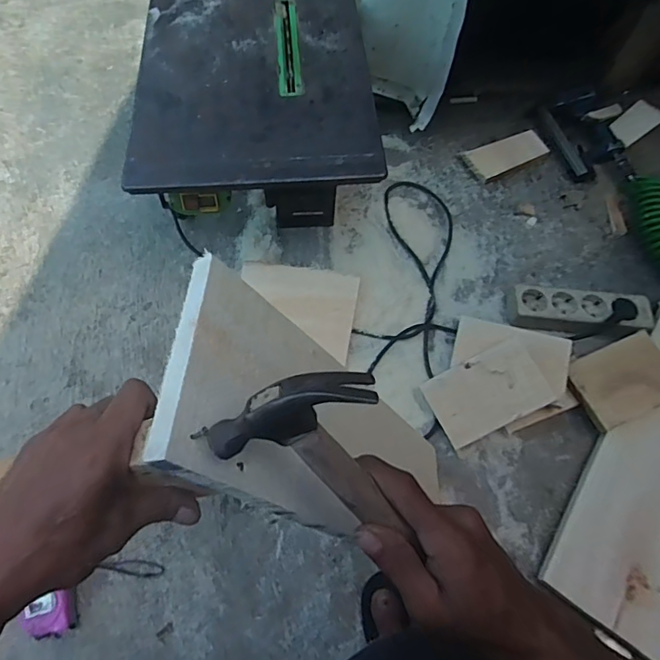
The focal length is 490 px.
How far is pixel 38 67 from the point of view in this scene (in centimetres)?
95.7

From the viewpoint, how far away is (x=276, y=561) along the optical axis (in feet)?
2.128

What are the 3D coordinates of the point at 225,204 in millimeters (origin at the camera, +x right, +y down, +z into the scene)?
(-184, -225, 839)

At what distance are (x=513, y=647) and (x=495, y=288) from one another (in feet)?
1.872

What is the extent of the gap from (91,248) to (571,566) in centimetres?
81.8

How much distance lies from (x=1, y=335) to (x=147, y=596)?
1.452 feet

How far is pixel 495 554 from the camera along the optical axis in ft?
1.130

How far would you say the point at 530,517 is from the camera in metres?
0.677

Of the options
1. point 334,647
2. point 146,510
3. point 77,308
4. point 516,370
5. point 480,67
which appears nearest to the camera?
point 146,510

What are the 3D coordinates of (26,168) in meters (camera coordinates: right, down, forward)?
(-0.566, -0.302, 0.859)

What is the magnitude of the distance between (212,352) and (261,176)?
327 millimetres

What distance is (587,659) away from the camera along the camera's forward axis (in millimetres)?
336

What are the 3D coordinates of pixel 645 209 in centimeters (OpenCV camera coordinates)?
(52.0, -20.4, 83.5)

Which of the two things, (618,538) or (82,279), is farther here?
(82,279)

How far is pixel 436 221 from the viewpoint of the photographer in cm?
85.4

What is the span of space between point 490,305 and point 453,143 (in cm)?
34.7

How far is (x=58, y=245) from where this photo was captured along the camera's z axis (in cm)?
80.4

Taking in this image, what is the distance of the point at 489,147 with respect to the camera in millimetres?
898

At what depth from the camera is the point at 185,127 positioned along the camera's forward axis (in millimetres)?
620

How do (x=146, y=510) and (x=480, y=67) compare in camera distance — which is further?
(x=480, y=67)

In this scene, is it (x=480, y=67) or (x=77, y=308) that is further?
(x=480, y=67)

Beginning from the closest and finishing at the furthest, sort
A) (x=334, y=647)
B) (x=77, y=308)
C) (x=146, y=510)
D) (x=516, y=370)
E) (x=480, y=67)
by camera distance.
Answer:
(x=146, y=510)
(x=334, y=647)
(x=516, y=370)
(x=77, y=308)
(x=480, y=67)

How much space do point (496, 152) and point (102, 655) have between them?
3.106 ft
